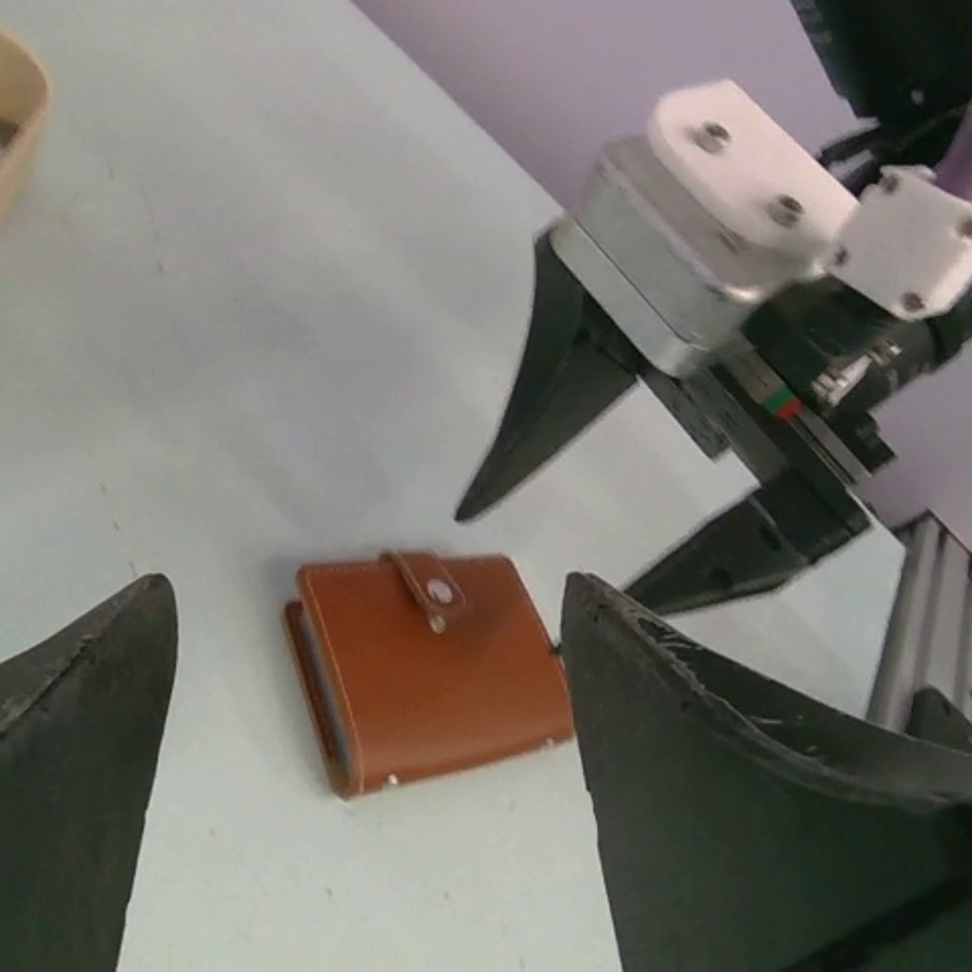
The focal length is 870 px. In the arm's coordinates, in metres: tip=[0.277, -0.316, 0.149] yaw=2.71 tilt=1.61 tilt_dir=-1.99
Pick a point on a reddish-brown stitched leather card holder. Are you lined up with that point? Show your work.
Reddish-brown stitched leather card holder: at (428, 667)
Spot straight below the gripper: (129, 850)
Offset right in the image ≈ 0.088 m
Offset up in the image ≈ 0.071 m
Image right, in the arm's axes = (cos(yaw), sin(yaw)) = (cos(2.71), sin(2.71)) = (-0.908, 0.418)
Image up, in the arm's axes = (-sin(yaw), cos(yaw)) = (-0.418, -0.908)
Move = offset right · image right + offset up · image up = 0.088 · (-0.908, 0.418) + 0.071 · (-0.418, -0.908) = (-0.110, -0.028) m
Goal = tip + move = (0.277, -0.316) + (-0.110, -0.028) = (0.167, -0.344) m
Distance to move = √((-0.110)² + (-0.028)²) = 0.114 m
Lined up (within 0.02 m)? 0.114 ≥ 0.02, so no
